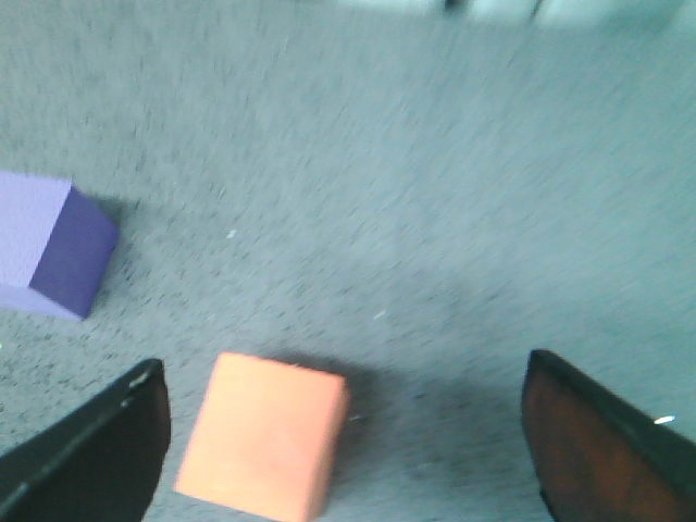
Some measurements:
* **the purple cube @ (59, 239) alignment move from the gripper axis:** left by 0.155 meters and down by 0.025 meters
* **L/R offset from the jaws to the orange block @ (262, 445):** left by 0.039 meters
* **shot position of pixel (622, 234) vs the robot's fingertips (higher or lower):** higher
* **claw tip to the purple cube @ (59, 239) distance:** 0.231 meters
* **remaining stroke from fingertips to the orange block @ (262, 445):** 0.091 meters
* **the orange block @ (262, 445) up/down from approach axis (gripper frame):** down by 0.092 meters
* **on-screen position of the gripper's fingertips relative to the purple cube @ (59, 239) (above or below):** below
